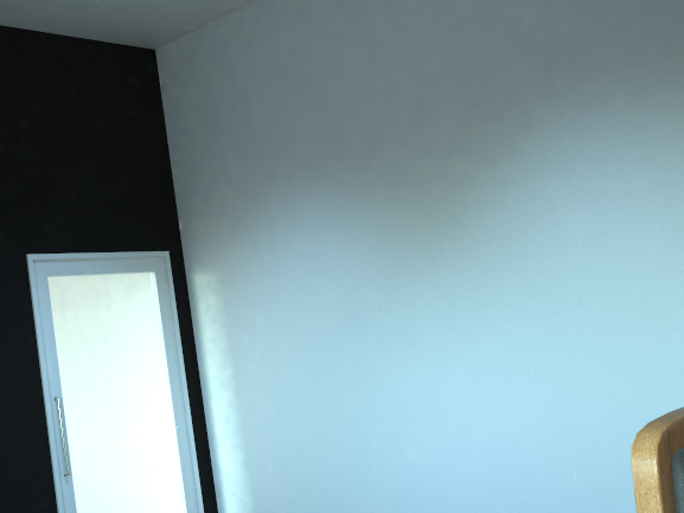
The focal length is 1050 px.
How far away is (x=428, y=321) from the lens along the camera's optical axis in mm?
6342

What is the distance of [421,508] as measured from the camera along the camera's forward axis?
6.40 m

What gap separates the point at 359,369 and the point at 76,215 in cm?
221

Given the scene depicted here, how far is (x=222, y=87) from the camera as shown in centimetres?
746

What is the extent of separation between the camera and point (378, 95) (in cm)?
655

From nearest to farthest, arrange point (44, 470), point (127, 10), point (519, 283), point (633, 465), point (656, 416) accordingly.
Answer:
point (633, 465), point (656, 416), point (519, 283), point (44, 470), point (127, 10)

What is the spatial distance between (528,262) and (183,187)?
2937 millimetres

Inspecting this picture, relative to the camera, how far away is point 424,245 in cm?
635

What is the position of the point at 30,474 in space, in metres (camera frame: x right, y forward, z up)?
(-1.96, 6.48, -1.37)

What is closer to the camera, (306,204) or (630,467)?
(630,467)

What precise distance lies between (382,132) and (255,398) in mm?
2107

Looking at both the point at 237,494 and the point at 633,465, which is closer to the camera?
the point at 633,465

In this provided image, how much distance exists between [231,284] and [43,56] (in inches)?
80.3

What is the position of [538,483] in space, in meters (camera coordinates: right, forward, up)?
(1.09, 5.88, -1.27)

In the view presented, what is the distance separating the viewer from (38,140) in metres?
6.98

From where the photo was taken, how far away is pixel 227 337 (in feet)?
24.6

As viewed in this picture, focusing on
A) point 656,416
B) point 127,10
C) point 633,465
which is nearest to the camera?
point 633,465

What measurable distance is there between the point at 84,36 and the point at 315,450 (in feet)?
10.9

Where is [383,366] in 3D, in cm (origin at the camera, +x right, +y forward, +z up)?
(26, 657, -69)

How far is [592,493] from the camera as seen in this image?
5673 millimetres

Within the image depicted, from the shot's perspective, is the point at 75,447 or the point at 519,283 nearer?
the point at 519,283

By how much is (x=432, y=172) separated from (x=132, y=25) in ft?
8.24

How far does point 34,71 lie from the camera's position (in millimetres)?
7054
